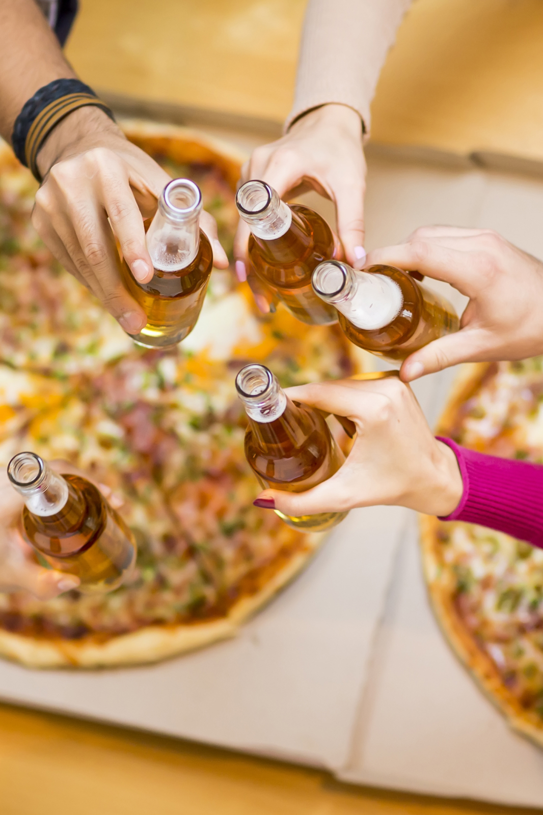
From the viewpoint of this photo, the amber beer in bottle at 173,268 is 59.4 centimetres away.
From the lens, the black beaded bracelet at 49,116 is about 70.6 centimetres away.
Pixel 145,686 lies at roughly 92.2 centimetres from the camera.
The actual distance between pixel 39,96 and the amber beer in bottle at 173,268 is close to 22.5 centimetres.
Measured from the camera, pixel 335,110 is 74.4 centimetres away.
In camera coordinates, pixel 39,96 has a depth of 71.7 centimetres.
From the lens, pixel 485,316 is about 66.3 centimetres away.
